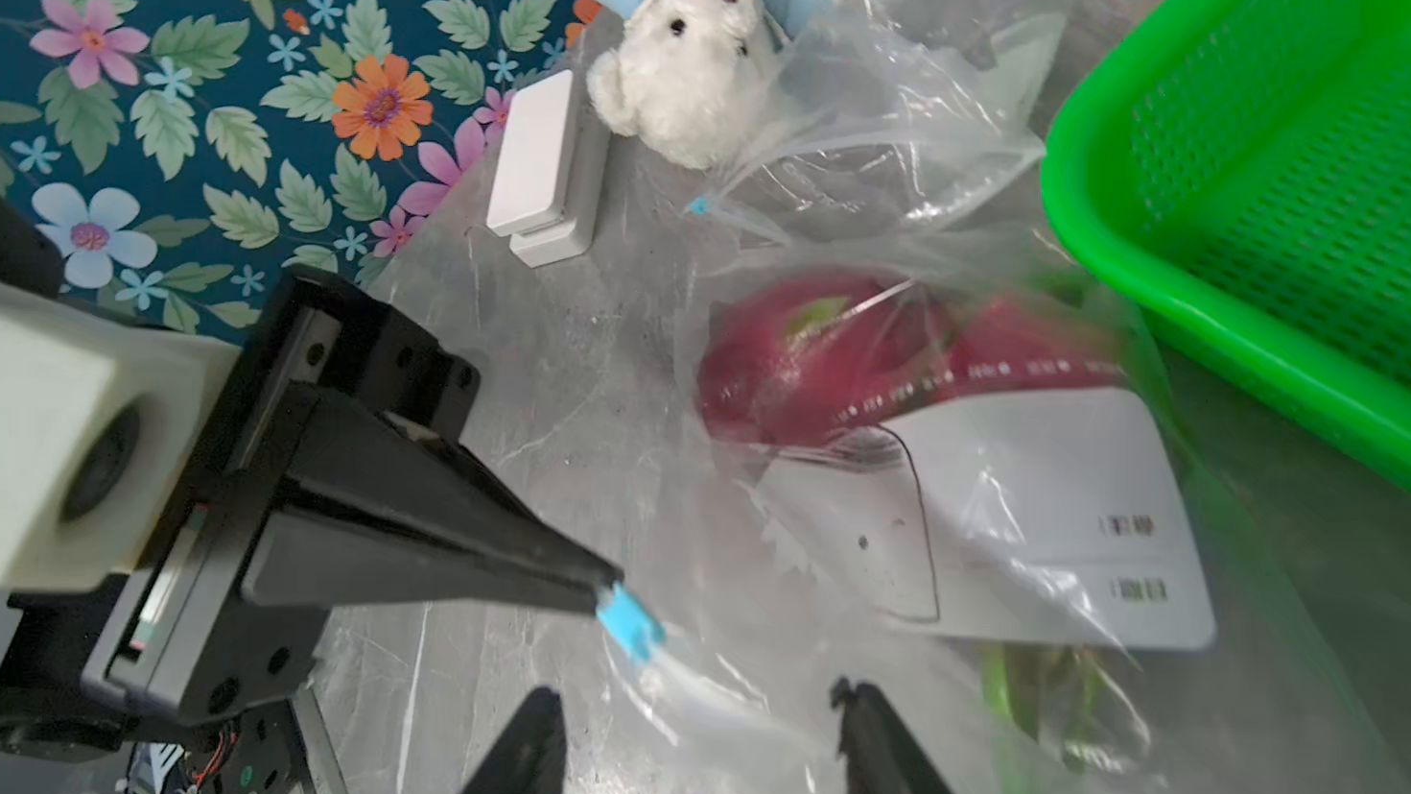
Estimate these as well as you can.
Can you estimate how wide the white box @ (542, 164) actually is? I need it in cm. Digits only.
8.9

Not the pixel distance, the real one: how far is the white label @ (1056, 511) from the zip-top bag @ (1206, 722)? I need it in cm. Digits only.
12.1

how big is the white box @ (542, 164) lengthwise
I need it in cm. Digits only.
15.9

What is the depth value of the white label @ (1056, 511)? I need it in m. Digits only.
0.192

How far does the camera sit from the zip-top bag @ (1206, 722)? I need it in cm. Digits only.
23.5

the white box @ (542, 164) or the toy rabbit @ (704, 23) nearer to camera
toy rabbit

